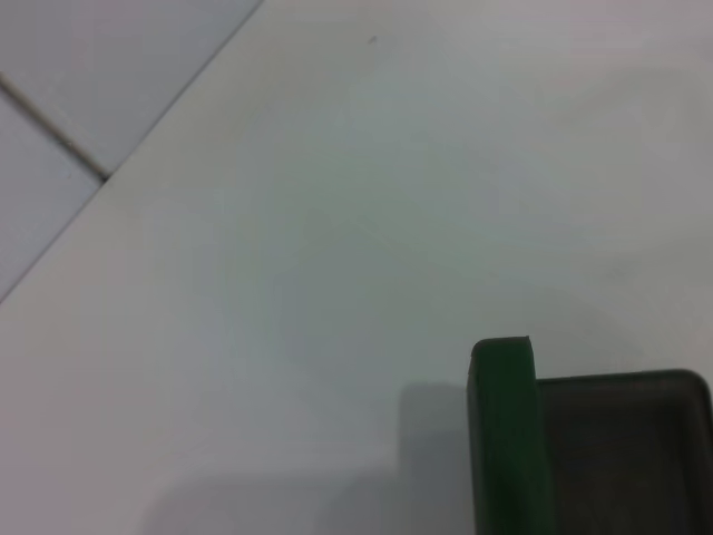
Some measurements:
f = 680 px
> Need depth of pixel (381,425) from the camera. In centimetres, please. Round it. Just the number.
25
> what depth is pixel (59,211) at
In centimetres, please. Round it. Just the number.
31
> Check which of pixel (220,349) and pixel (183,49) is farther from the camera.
pixel (183,49)
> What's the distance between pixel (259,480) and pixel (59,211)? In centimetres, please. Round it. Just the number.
16
